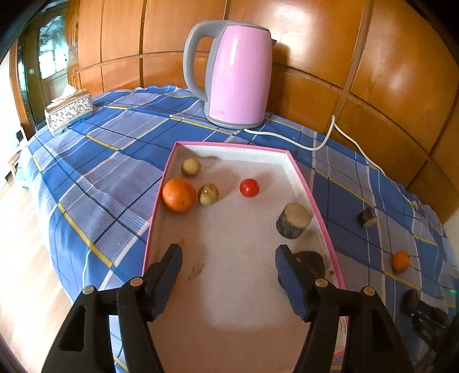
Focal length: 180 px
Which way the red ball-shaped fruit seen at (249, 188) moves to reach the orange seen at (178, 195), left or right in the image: left.
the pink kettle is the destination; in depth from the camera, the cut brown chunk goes farther
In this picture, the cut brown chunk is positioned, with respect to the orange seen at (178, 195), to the right.
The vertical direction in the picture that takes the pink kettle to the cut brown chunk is down.
